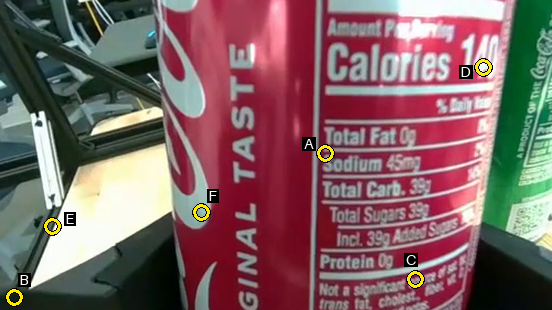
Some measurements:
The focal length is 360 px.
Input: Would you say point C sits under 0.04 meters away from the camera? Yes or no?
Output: No
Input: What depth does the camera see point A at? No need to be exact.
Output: As far as I can tell, point A is 0.05 meters from the camera.
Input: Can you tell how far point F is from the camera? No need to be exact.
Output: In camera coordinates, point F has a depth of 0.06 meters.
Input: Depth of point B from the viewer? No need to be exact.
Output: Point B appears at a camera distance of 0.04 meters.
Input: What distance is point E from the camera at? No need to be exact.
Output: From where the picture was taken, point E is about 0.49 meters away.
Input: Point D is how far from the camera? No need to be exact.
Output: The camera depth at point D is 0.06 meters.
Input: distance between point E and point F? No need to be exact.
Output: A string stretched from point E to point F would measure 0.52 meters.
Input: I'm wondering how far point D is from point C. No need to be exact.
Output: From point C to point D it is 0.04 meters.
